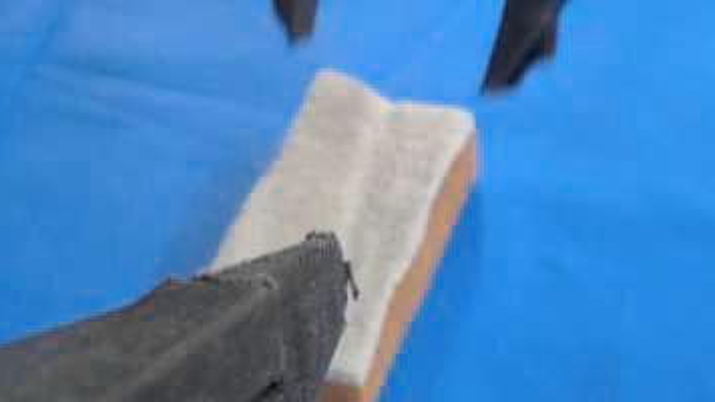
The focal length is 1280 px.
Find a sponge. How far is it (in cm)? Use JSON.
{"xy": [378, 173], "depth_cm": 38.2}
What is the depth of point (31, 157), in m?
0.404
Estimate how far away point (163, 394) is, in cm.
10.9
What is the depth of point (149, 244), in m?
0.389
